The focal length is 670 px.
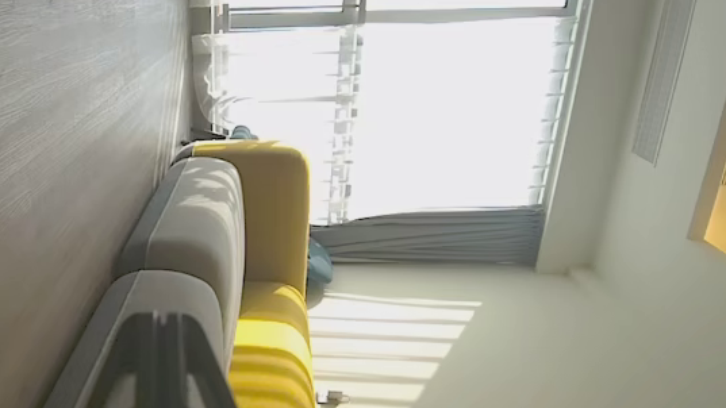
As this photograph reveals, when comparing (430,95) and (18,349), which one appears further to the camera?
(430,95)

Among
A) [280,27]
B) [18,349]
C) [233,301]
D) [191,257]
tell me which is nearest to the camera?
[18,349]

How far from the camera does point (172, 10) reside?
123.96 inches

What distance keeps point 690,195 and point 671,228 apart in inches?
8.51

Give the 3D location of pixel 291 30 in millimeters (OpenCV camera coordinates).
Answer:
(-430, -1022, 3988)

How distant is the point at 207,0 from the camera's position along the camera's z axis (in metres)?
3.761

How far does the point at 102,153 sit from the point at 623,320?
326.1cm

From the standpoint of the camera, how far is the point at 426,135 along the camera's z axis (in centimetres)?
433.0

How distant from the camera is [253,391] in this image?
7.548 ft

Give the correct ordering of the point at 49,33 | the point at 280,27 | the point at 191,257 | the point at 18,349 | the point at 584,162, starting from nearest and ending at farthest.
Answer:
the point at 18,349 → the point at 49,33 → the point at 191,257 → the point at 280,27 → the point at 584,162

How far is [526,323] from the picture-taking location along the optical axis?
3.904 meters

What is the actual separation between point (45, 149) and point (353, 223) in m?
3.068

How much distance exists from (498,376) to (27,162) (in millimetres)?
2623

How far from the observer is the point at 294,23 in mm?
3966

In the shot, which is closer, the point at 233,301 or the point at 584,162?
the point at 233,301

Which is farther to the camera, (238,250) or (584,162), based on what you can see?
(584,162)

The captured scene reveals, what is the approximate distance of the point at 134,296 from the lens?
166.8cm

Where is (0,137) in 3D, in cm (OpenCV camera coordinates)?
(-65.8, -13.1, 110.7)

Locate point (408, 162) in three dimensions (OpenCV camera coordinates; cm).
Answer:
(25.6, -25.2, 436.1)

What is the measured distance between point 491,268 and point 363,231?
860 mm

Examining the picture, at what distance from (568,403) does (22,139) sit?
9.012 ft

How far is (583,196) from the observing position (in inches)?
179.92

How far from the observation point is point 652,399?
3.384m
